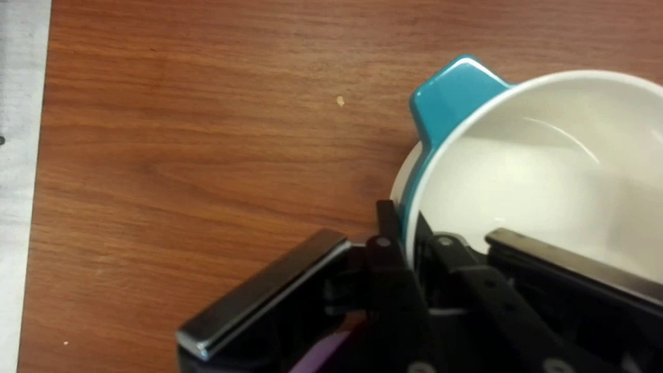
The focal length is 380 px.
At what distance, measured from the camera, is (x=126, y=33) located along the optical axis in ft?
0.80

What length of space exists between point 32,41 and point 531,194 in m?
0.32

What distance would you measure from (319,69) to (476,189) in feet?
0.38

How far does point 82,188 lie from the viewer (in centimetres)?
25.2

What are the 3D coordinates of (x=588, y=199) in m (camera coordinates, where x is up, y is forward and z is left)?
(-0.006, 0.177, -0.120)

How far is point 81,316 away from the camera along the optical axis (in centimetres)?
25.5

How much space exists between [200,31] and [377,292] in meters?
0.21

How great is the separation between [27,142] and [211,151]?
127mm

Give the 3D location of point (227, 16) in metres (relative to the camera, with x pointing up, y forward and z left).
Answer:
(0.106, 0.235, 0.064)

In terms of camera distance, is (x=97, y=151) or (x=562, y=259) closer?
(x=562, y=259)

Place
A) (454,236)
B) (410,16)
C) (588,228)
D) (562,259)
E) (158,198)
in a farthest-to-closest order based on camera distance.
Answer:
1. (158,198)
2. (410,16)
3. (588,228)
4. (454,236)
5. (562,259)

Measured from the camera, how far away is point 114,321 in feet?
0.83

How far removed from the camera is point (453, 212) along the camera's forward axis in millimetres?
181

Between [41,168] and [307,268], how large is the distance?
239 millimetres

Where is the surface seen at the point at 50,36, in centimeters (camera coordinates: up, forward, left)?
(9.8, 24.8, 18.3)

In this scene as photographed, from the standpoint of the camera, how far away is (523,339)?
7.7cm

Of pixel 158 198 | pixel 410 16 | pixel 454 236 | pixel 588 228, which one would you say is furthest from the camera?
pixel 158 198

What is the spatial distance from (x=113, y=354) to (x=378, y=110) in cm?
23.7

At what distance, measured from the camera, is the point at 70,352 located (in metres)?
0.26

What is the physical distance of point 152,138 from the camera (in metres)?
0.25

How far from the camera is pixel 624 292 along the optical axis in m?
0.10

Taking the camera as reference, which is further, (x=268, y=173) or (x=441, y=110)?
(x=268, y=173)

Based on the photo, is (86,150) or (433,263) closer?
(433,263)
